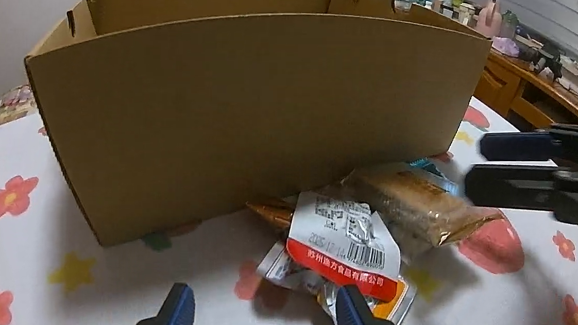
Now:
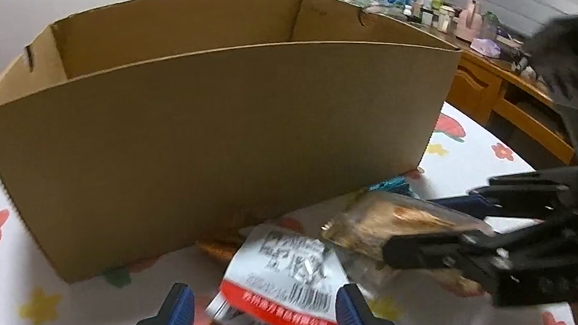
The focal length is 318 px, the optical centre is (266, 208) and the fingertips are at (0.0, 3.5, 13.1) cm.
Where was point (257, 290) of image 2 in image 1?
[319, 248]
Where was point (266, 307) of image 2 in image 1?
[329, 264]
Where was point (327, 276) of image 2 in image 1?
[376, 237]
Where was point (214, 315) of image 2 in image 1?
[265, 275]
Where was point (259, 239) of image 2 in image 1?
[310, 203]
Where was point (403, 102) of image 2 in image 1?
[438, 84]
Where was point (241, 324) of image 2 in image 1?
[292, 284]
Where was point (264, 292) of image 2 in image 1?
[325, 250]
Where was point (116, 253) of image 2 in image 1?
[157, 216]
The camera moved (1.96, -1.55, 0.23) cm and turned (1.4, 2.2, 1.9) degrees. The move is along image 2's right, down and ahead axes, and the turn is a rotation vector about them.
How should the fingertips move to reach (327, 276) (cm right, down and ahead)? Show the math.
In image 1: (376, 237)
Lens distortion: too large to triangulate
Depth by eye ≈ 16.1 cm
Right of the camera = (x - centre x) * depth / focal length = (327 - 266) * 16.1 / 318 = 3.1 cm
Down from the camera = (y - centre y) * depth / focal length = (276 - 208) * 16.1 / 318 = 3.4 cm
Offset = (right, down, depth) - fingertips = (3.1, 3.4, 16.1) - (0.0, 3.5, 13.1) = (3.1, -0.1, 3.0) cm
Between the fingers? no
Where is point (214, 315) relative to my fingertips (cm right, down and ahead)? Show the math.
In image 1: (265, 275)
Lens distortion: small
Corrected for the turn = (265, 275) rotated by (-1.4, -2.2, -1.9) degrees = (255, 283)
Parallax in x = 255 - 214 = 41 px
Pixels from centre = 255 - 266 = -11 px
Depth = (focal length * move right - pixels from centre * move ahead) / parallax = (318 * 1.96 - (-11) * 0.23) / 41 = (623.28 - (-2.53)) / 41 = 625.81 / 41 = 15.3 cm
Right of the camera ≈ -2.7 cm
Down from the camera ≈ 5.4 cm
Offset = (right, down, depth) - fingertips = (-2.7, 5.4, 15.3) - (0.0, 3.5, 13.1) = (-2.7, 1.9, 2.2) cm
Between the fingers? no
